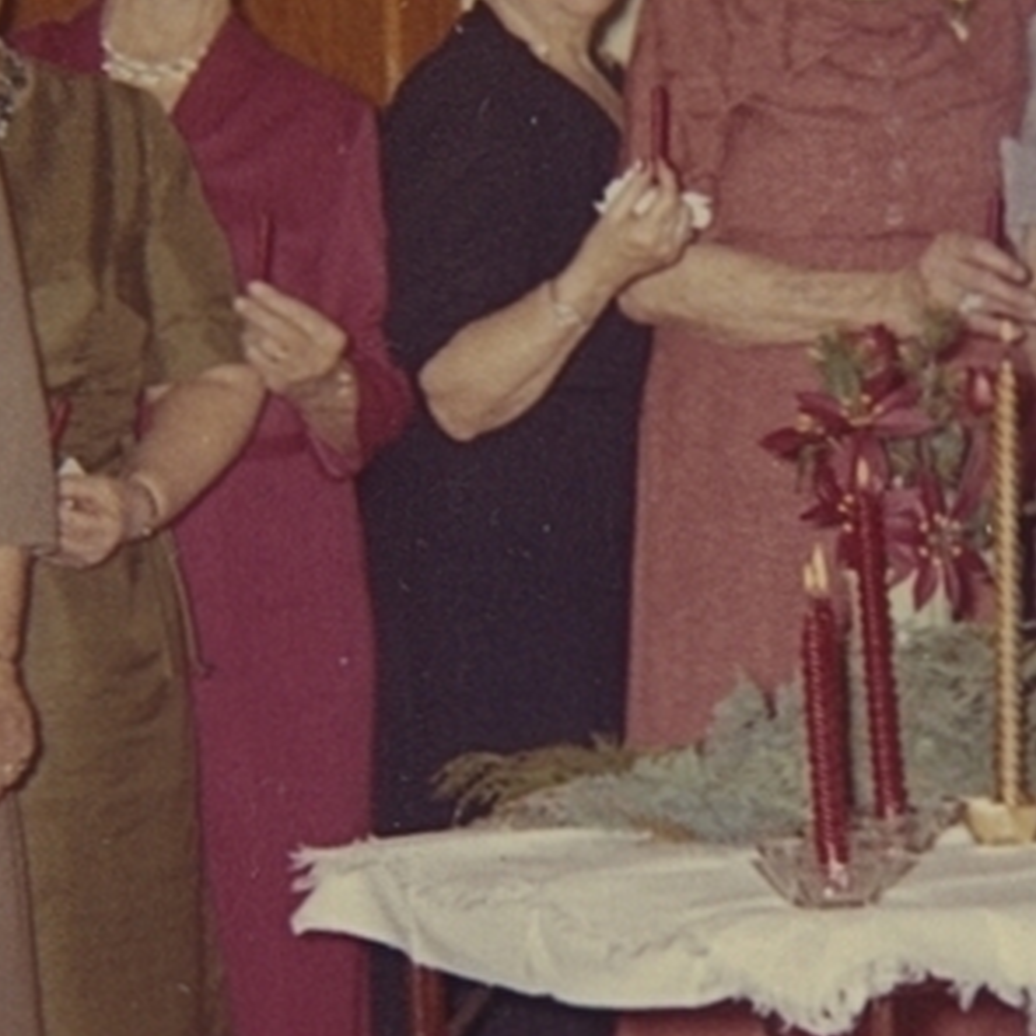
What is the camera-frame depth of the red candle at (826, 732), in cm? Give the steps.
Edge pixels: (816, 543), (832, 878)
Actual span across the line of sight ≈ 23.7 cm
Apparent span = sqrt((832 - 816)^2 + (878 - 543)^2) = 335 px
Focal length ≈ 3380 px
Distance = focal length * actual span / apparent span = 3380 * 23.7 / 335 = 239.1 cm
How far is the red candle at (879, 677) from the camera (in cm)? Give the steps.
Edge pixels: (864, 493), (892, 822)
Actual span across the line of sight ≈ 24.4 cm
Apparent span = sqrt((892 - 864)^2 + (822 - 493)^2) = 330 px
Distance = focal length * actual span / apparent span = 3380 * 24.4 / 330 = 249.9 cm
